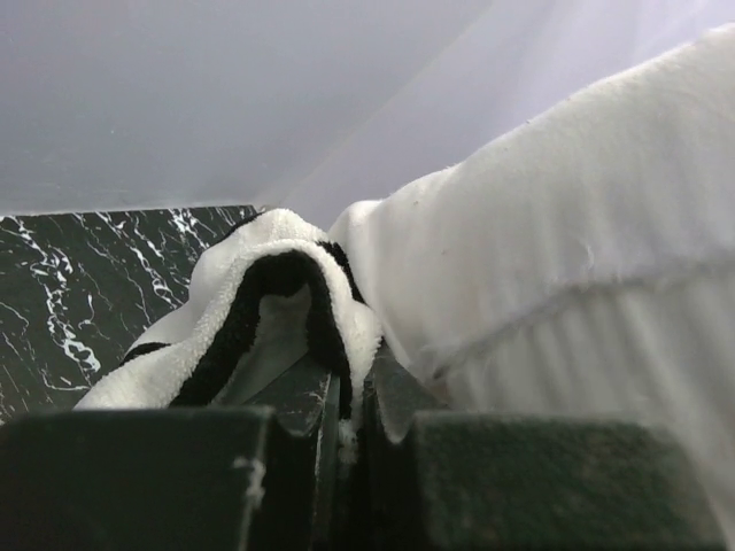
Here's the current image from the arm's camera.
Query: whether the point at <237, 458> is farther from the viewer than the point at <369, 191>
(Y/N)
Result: N
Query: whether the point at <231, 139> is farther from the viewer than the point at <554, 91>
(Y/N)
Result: N
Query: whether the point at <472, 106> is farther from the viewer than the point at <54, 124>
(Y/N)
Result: Y
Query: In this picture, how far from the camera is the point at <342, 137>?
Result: 959 mm
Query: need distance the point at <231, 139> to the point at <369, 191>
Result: 354 mm
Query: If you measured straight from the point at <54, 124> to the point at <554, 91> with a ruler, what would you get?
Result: 799 mm
